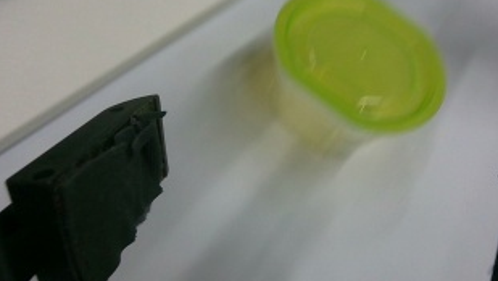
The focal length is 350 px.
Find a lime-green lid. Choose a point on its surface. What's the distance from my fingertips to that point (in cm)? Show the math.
Where the fingertips would meet: at (331, 122), depth ≈ 11.4 cm
Lime-green lid: at (356, 54), depth ≈ 20.2 cm
Ahead = object depth - fingertip depth = 20.2 - 11.4 = 8.8 cm
Right of the fingertips ≈ 2.2 cm
Down from the fingertips ≈ -3.3 cm
Straight-line distance = sqrt(ahead^2 + right^2 + down^2) = sqrt(8.8^2 + 2.2^2 + (-3.3)^2) = 9.7 cm
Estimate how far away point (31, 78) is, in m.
0.178
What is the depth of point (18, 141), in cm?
17.0
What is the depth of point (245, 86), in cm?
23.5
